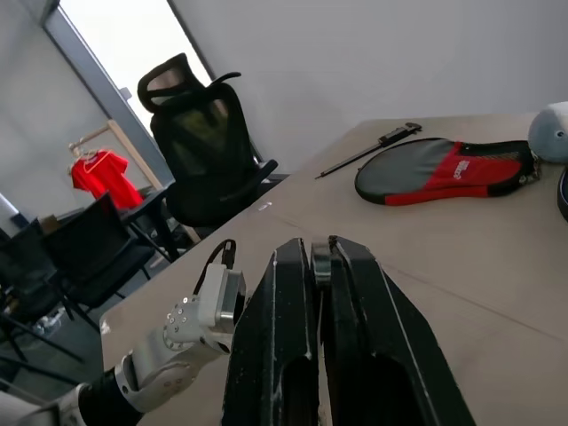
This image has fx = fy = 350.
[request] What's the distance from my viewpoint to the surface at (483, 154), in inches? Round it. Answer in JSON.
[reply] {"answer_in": 19}
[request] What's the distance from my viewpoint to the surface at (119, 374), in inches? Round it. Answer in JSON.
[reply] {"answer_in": 12}
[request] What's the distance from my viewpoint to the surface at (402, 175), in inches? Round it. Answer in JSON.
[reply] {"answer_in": 22}
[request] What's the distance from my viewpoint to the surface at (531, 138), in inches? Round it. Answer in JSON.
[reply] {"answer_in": 17}
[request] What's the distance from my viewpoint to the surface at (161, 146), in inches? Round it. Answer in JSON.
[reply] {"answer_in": 51}
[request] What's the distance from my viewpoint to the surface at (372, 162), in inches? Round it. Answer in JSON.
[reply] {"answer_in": 25}
